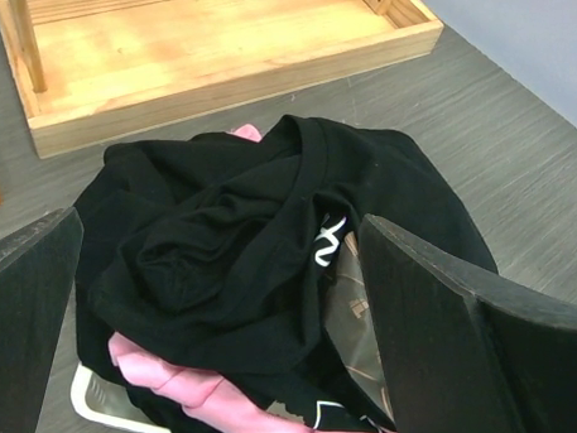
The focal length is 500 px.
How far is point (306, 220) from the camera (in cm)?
26.4
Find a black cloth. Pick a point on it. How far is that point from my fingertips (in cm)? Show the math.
Where the fingertips would meet: pixel (219, 222), depth ≈ 14.9 cm
Black cloth: pixel (210, 226), depth ≈ 30.7 cm
Ahead = object depth - fingertip depth = 30.7 - 14.9 = 15.8 cm
Right of the fingertips ≈ -0.8 cm
Down from the fingertips ≈ 2.0 cm
Distance = √(ahead² + right² + down²) = √(15.8² + (-0.8)² + 2.0²) = 15.9 cm
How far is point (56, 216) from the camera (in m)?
0.135
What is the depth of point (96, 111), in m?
0.528
